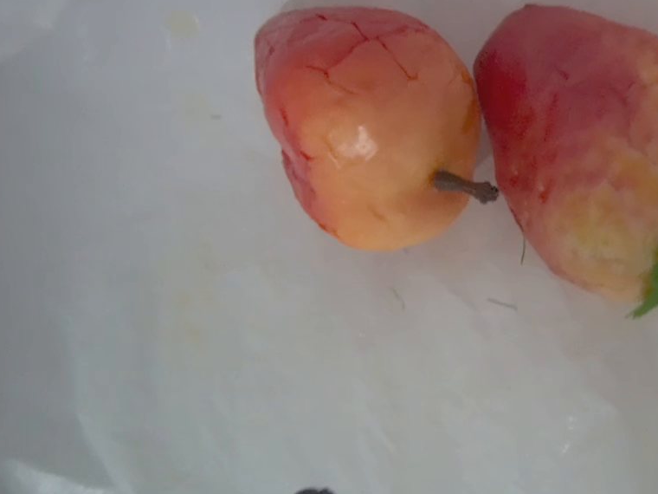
Operator: I want the depth gap: how far behind the spot at pixel (269, 74) is the spot at pixel (195, 72)?
Robot: 2.6 inches
Operator: What's the range from the camera to the spot at pixel (140, 181)?
Robot: 9.0 inches
Operator: Could you estimate how far the spot at pixel (316, 210) is from the camera?
Robot: 5.7 inches
Operator: Find the distance between the spot at pixel (139, 28) and the camera.
Robot: 8.8 inches
Operator: Check whether the distance from the camera to the spot at pixel (423, 125) exceeds 8 inches.
Robot: No
Operator: Estimate, in the real 3D scene, the distance from the spot at pixel (316, 210) to the spot at pixel (241, 40).
Robot: 3.4 inches
Operator: From where this photo was taken, how far away is the spot at pixel (241, 40)?
Robot: 8.1 inches
